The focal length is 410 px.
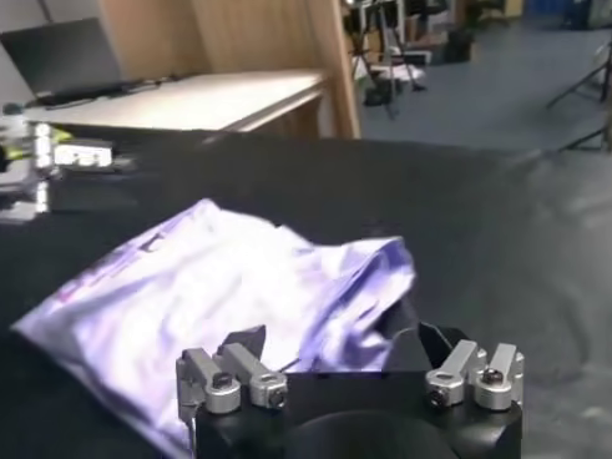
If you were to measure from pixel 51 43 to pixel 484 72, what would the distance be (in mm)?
3771

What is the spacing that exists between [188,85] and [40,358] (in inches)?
50.30

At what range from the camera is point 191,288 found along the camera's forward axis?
0.306 metres

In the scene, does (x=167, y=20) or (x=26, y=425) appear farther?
(x=167, y=20)

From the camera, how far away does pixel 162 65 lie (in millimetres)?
2005

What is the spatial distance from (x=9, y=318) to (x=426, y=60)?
5.144 meters

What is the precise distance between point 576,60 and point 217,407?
4766 millimetres

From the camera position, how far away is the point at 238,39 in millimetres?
1663

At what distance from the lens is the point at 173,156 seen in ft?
2.467

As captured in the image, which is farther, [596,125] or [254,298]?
[596,125]

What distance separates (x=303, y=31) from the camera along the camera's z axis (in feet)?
5.027

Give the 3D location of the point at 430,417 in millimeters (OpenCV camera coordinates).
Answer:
(43, 65, 138)

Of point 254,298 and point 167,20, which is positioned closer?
point 254,298

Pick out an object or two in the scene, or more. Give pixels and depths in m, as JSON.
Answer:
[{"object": "shirt", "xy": [197, 289], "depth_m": 0.305}]

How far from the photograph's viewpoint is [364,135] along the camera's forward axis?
3081 millimetres

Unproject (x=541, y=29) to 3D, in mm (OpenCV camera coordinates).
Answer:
(3145, -2667, 5343)

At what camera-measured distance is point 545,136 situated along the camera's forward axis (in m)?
2.461

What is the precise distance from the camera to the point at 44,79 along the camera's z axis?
1.517 m
